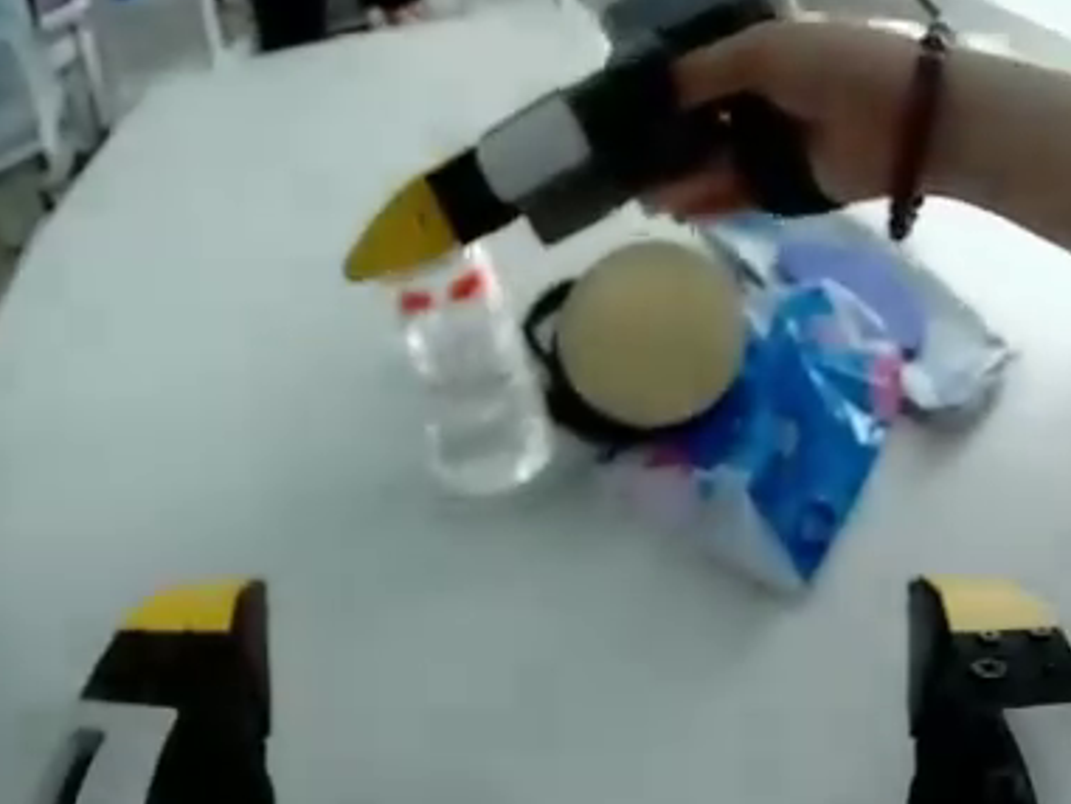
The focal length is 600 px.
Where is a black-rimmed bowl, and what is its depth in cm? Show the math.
Location: (645, 338)
Endpoints: (611, 254), (672, 429)
Apparent size = sqrt((672 - 611)^2 + (429 - 254)^2) = 185 px
Physical size: about 7.3 cm
Depth = focal length * physical size / apparent size = 600 * 7.3 / 185 = 23.7 cm
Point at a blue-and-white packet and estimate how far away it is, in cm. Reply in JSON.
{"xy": [782, 459], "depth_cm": 22.1}
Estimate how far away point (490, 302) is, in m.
0.256
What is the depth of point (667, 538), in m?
0.222
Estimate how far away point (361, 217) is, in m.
0.405
